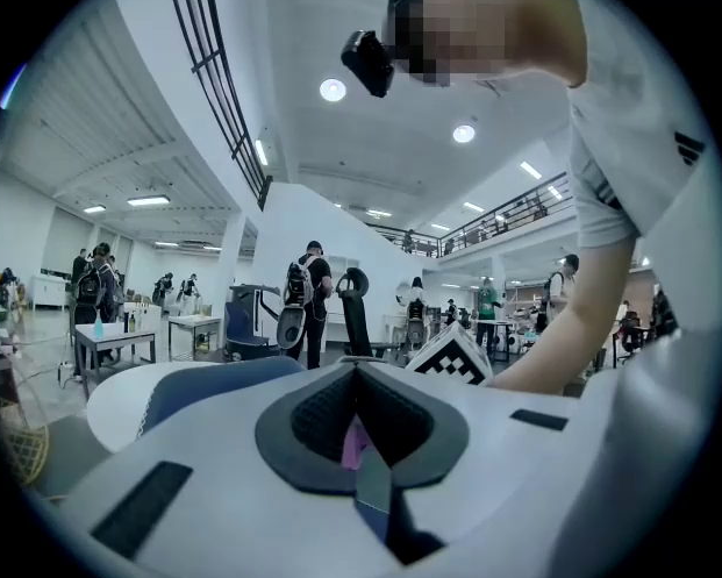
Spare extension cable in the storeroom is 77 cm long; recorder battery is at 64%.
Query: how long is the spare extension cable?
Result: 77 cm
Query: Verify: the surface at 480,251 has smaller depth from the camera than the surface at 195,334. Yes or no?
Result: No
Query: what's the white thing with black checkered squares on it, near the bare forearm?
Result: A block with a fiducial-style marker pattern
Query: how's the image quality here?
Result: Fisheye-distorted, dark corners, a bit soft
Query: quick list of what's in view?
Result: People, some wearing backpacks, plus tables, chairs, a black-and-white patterned block, upper-level railings, ceiling lights and the gripper up close.
